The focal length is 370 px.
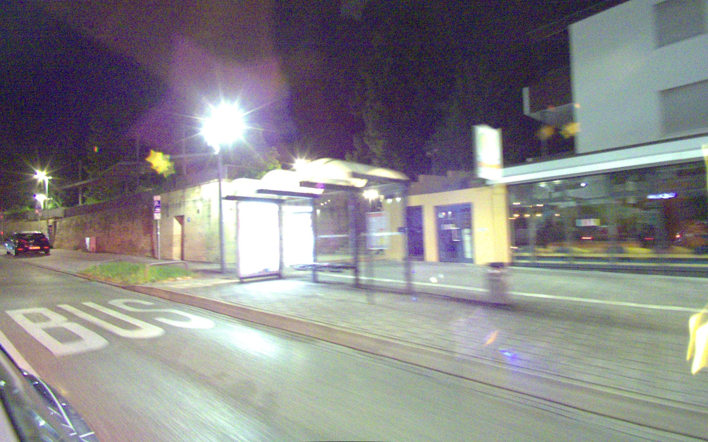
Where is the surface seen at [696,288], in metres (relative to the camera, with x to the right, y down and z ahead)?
(7.20, 1.38, 7.62)

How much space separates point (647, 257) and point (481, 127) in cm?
744

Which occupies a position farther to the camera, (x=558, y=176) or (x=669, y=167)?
(x=558, y=176)

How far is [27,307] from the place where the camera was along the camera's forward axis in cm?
741

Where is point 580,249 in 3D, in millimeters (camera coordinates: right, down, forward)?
(7050, 888, 11173)

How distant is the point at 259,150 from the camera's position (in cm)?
2751

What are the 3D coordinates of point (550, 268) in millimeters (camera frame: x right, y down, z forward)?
(6344, 1484, 11552)

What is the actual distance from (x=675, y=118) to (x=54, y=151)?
221 feet

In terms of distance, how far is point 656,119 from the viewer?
12.5 meters

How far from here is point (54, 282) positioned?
11.3 meters

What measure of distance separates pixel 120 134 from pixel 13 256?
30728 mm

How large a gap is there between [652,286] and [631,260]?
2.71m

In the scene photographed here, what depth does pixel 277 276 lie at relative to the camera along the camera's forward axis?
10.8 meters

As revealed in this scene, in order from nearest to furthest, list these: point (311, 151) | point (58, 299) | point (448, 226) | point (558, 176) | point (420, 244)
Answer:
point (58, 299) → point (558, 176) → point (448, 226) → point (420, 244) → point (311, 151)

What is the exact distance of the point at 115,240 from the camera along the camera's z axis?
2292 centimetres

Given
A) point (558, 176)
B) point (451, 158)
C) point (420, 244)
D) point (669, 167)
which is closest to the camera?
point (669, 167)

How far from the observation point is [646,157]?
942 centimetres

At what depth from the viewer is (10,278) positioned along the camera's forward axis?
40.9 ft

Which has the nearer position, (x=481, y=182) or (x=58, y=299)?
(x=58, y=299)

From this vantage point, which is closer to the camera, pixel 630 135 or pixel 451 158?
pixel 630 135

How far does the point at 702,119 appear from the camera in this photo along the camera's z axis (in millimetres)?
11673

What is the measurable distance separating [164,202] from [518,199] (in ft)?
54.8

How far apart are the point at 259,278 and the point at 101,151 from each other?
161 ft
